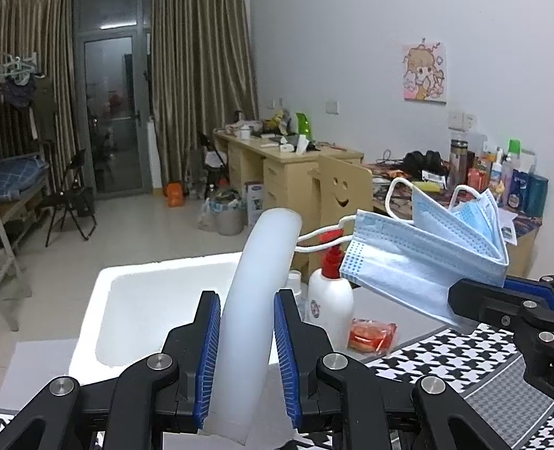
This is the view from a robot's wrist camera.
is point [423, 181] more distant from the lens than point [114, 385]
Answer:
yes
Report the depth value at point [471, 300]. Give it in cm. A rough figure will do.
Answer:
approx. 14 centimetres
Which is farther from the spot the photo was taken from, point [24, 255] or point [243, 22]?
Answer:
point [243, 22]
